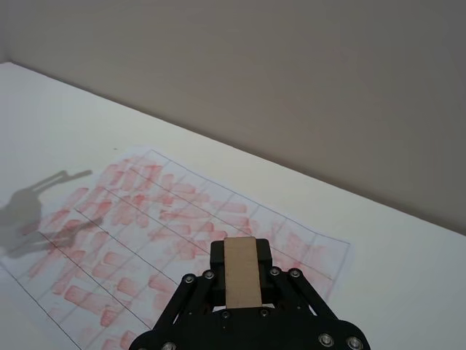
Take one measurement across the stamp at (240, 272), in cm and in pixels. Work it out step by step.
Physical size ≈ 1.7 cm
Edges: (225, 273), (258, 271)
Apparent size = √((258 − 225)² + (273 − 271)²) = 33 px
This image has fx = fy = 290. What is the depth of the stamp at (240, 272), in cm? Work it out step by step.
Depth = focal length × physical size / apparent size = 290 × 1.7 / 33 = 14.9 cm
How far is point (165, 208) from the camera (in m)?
0.305
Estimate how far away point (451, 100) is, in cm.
21.7
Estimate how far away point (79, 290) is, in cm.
24.0
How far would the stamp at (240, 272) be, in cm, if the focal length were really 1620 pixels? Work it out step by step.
Depth = focal length × physical size / apparent size = 1620 × 1.7 / 33 = 83.5 cm
